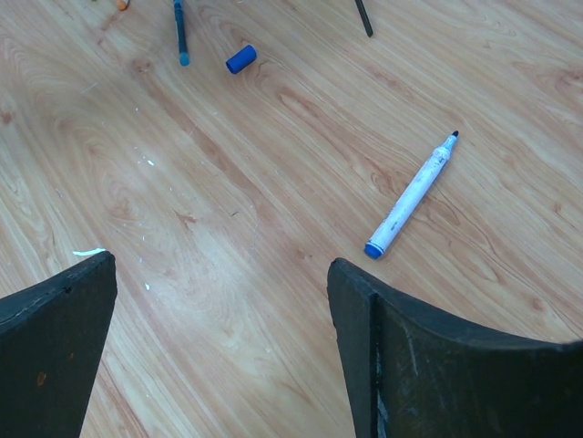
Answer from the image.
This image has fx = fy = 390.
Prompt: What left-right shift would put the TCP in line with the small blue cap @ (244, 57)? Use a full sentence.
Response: Laterally, the small blue cap @ (244, 57) lies away from the gripper tips by 0.5 inches right.

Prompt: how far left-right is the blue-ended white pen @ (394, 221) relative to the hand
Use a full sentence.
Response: Laterally, the blue-ended white pen @ (394, 221) lies away from the gripper tips by 5.3 inches right.

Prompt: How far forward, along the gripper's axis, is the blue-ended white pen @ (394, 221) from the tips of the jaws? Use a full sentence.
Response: In the gripper's forward direction, the gap from the tips to the blue-ended white pen @ (394, 221) measures 4.8 inches.

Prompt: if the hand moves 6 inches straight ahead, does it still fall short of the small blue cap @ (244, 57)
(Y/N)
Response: Y.

